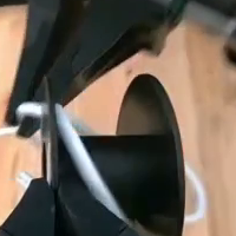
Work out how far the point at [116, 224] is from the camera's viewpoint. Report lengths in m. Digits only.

0.077

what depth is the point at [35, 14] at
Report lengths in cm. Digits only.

16.7

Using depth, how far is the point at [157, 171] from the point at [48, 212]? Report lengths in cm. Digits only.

5.4

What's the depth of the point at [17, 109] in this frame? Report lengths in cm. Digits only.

17.0

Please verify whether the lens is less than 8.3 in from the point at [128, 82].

no

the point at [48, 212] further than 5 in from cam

no

